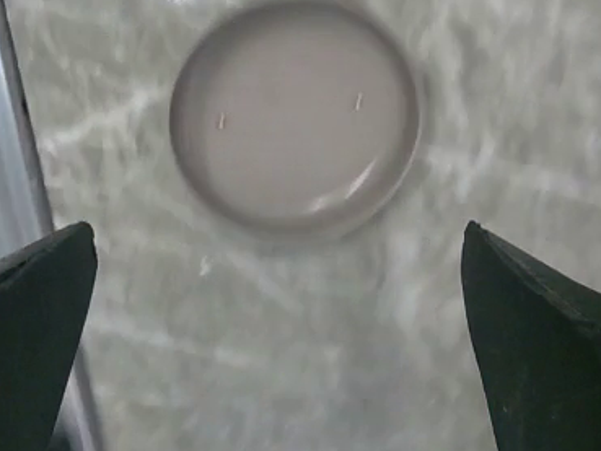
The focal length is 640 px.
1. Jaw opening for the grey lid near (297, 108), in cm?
11.8 cm
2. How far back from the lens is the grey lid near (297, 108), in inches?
12.1 in
